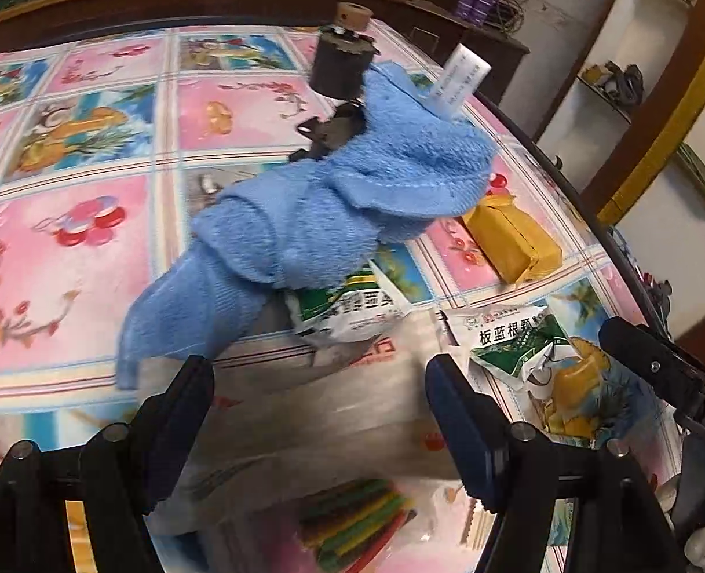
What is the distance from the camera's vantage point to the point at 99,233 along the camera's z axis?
0.539ft

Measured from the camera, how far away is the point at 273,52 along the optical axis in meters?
0.35

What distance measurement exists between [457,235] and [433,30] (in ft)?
4.17

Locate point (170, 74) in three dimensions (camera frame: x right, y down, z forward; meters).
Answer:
(-0.177, -0.210, 0.275)

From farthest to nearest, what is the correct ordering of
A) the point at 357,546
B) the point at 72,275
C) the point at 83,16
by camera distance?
the point at 83,16, the point at 72,275, the point at 357,546

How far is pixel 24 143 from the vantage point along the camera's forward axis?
0.18 metres

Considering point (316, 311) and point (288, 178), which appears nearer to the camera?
point (288, 178)

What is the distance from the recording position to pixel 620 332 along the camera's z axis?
0.14 m

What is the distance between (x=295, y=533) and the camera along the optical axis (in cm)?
11.8

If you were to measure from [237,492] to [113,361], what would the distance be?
8.1 centimetres

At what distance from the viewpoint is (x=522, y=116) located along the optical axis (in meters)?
1.37

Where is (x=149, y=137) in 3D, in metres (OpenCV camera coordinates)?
(-0.150, -0.110, 0.217)

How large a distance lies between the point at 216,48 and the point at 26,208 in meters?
0.30

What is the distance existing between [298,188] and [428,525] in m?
0.16

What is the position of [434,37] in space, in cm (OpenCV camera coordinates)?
(34.0, -93.9, 110.0)

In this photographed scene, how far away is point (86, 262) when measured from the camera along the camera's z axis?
152 mm

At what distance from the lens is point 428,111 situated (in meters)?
0.15

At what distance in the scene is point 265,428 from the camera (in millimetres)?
116

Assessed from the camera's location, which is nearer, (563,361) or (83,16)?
(563,361)

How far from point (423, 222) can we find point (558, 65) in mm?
1563

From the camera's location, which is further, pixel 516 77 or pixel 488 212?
pixel 516 77

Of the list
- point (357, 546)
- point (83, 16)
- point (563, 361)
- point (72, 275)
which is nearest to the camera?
point (357, 546)

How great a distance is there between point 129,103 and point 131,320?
219mm
